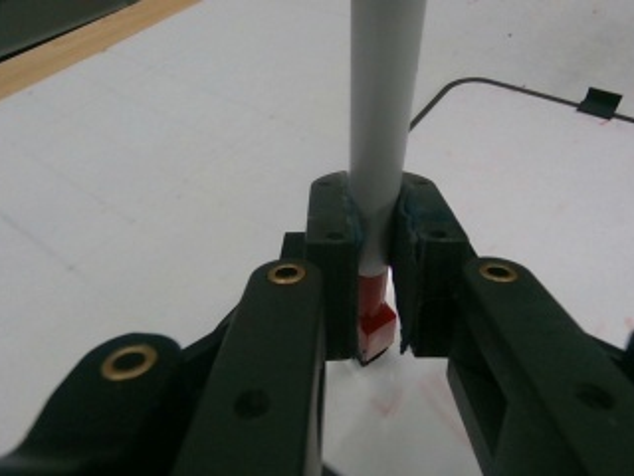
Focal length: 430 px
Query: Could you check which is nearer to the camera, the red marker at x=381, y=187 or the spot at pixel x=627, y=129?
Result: red marker at x=381, y=187
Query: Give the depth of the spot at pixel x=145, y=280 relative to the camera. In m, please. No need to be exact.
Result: 0.17
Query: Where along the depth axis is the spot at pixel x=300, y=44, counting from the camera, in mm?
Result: 284
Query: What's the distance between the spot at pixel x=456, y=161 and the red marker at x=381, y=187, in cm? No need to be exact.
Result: 11
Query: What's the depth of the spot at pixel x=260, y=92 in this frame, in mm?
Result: 251
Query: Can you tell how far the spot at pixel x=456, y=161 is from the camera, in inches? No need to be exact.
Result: 7
